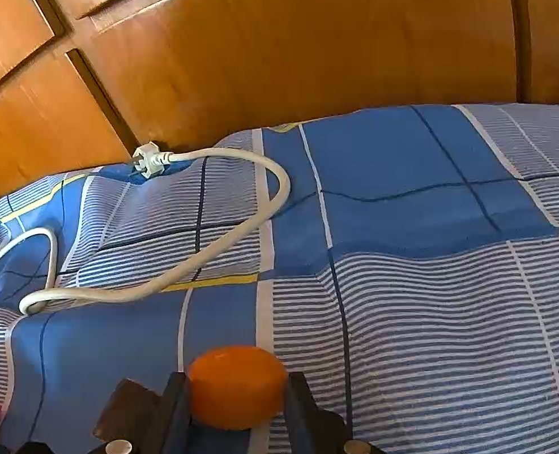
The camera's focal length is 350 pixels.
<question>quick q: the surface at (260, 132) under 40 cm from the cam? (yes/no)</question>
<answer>yes</answer>
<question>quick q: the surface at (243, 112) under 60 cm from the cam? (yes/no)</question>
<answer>yes</answer>
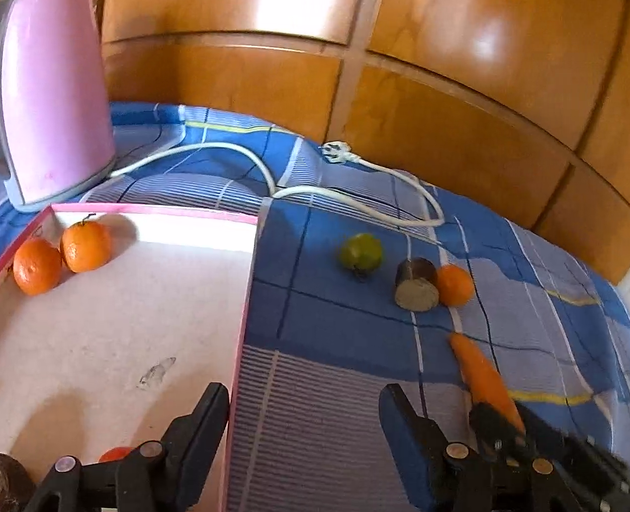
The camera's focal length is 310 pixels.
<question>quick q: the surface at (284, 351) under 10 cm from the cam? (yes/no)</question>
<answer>no</answer>
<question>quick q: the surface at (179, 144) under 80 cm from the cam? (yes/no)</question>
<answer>yes</answer>
